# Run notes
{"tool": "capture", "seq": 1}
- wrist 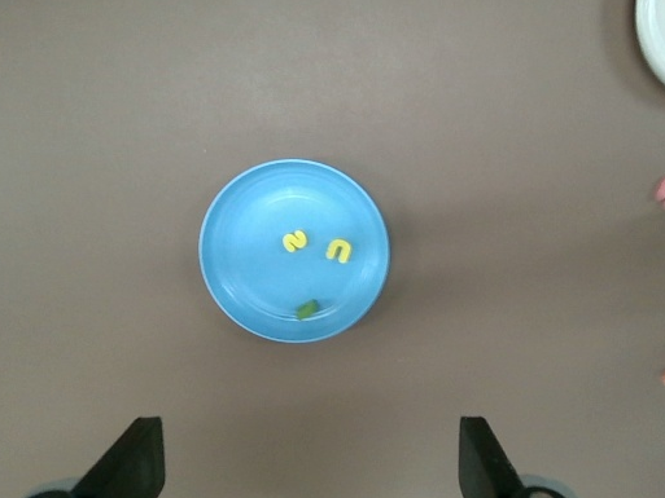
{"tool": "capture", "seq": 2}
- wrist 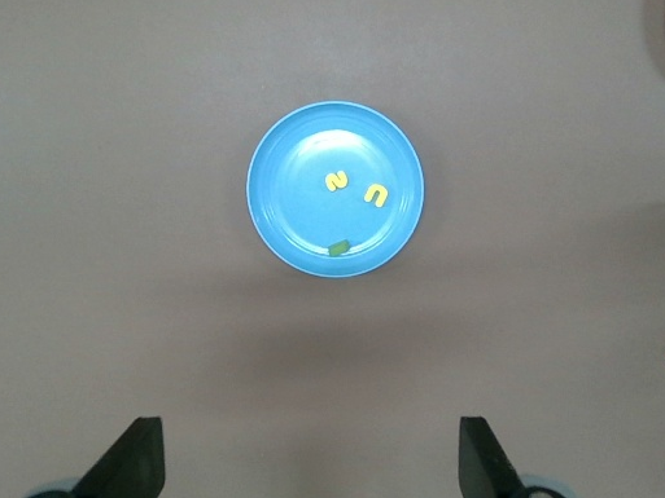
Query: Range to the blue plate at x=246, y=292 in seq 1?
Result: Around 55.2 cm.
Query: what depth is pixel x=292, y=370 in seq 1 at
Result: Roughly 58.2 cm from the viewpoint.
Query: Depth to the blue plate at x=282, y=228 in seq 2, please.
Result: The camera is 58.4 cm from the blue plate at x=282, y=228 in seq 2.
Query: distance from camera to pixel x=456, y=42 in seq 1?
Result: I'd say 50.8 cm.
